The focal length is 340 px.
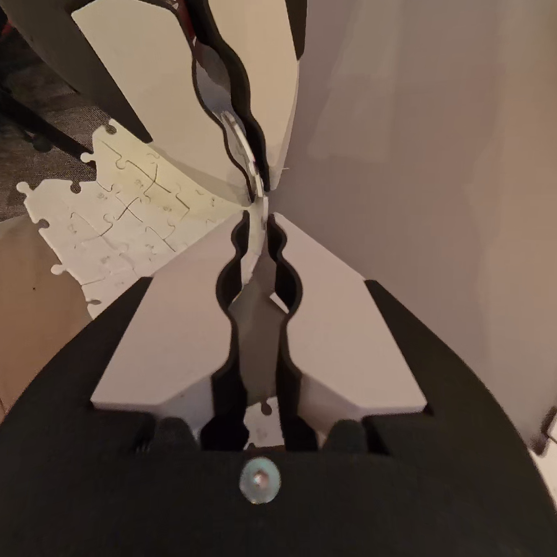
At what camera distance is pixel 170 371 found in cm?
7.0

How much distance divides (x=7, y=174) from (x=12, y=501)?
5.755ft

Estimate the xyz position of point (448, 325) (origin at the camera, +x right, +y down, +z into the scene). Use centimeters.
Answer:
(7.2, 1.9, 15.3)

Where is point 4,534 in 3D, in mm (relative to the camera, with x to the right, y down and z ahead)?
(-38, 35, 47)

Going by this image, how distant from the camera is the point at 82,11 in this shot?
8.2cm

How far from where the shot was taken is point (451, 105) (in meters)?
0.17

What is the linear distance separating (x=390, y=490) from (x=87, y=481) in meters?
0.04

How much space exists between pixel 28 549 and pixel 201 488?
2.2cm

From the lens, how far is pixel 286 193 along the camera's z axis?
0.18 meters

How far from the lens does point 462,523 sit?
0.166ft

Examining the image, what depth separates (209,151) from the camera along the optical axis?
12.2 cm

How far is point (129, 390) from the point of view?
66mm

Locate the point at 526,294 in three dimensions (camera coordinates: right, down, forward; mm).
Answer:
(101, 5, 147)

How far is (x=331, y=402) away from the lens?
0.07 m

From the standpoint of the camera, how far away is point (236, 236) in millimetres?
114
